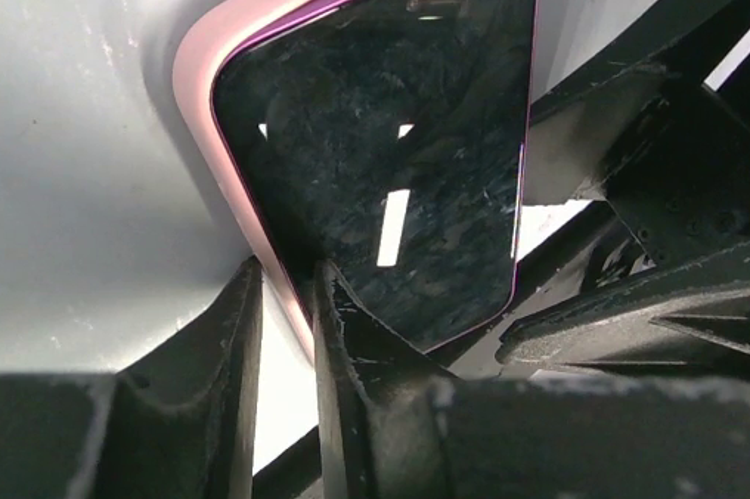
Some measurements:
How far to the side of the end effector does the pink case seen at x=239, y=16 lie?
Left: 0.7 centimeters.
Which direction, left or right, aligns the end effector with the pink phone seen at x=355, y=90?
Right.
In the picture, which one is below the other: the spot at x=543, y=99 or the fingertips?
The fingertips.
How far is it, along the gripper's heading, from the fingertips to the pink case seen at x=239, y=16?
~0.6 centimeters.
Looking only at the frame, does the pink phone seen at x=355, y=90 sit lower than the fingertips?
No.
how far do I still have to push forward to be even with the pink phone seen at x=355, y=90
~0.8 centimeters.
